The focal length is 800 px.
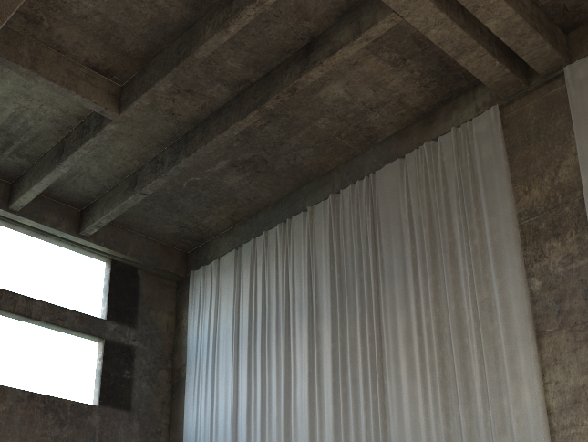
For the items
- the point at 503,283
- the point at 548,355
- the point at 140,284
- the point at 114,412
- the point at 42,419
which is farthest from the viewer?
the point at 140,284

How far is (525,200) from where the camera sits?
37.5ft

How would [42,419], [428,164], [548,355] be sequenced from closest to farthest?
[548,355], [428,164], [42,419]

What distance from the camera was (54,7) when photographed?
11619 millimetres

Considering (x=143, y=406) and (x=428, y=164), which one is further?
(x=143, y=406)

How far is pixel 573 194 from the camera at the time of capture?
10.9m

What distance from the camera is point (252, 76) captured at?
12.8 metres

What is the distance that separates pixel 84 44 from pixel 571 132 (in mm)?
7057

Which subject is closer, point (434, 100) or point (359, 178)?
point (434, 100)

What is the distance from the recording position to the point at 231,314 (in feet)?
50.8

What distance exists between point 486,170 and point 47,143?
7459 mm

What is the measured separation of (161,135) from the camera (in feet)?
46.2

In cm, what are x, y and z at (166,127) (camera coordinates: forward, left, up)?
(1389, 213, 153)

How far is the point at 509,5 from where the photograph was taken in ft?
35.4

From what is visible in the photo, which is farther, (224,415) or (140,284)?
(140,284)

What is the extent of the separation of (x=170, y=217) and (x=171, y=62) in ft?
16.5

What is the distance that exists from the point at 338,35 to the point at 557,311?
16.0 feet

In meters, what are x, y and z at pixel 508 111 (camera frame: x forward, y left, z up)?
(12.28, -3.23, 1.62)

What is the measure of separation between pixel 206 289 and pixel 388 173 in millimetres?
4942

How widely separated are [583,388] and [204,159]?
7.88 m

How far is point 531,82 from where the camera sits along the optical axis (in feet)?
39.8

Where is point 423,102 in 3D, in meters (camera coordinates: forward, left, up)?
(13.32, -2.11, 1.89)

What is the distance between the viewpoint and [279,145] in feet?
47.0
